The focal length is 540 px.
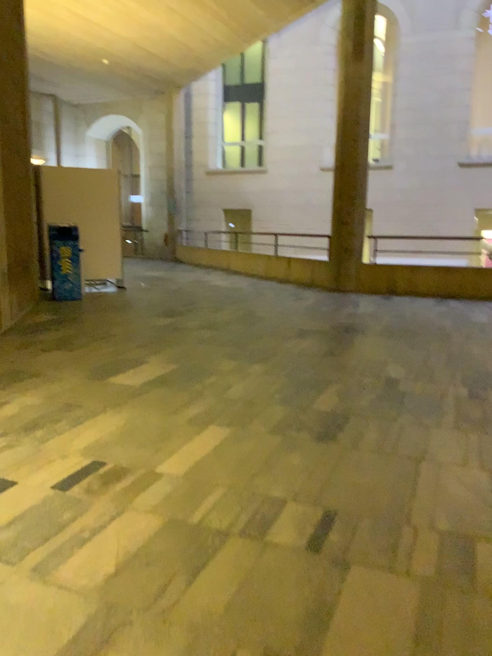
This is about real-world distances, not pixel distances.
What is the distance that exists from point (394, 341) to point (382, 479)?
2753 millimetres

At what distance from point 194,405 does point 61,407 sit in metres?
0.77

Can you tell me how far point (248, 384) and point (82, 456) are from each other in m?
1.38

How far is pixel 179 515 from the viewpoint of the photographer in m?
2.00

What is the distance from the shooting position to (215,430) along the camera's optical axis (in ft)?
9.23

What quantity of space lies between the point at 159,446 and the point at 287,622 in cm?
126

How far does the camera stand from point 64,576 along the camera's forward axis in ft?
5.44

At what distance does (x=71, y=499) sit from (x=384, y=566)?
1.18 metres

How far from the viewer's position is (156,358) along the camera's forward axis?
4.26m

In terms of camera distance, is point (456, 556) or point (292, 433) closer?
point (456, 556)

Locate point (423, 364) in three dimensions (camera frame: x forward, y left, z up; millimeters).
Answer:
(4148, -1358, -329)

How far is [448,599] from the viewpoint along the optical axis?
1578 millimetres

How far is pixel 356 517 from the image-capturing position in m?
2.01

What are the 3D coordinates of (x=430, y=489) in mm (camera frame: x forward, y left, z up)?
(2227, -760, -691)

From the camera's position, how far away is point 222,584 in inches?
64.2

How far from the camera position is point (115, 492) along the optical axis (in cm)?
216

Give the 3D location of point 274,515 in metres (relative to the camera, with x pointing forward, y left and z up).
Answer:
(2.03, -0.11, -0.72)

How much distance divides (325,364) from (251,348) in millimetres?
738

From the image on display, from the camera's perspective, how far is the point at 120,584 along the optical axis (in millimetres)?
1625
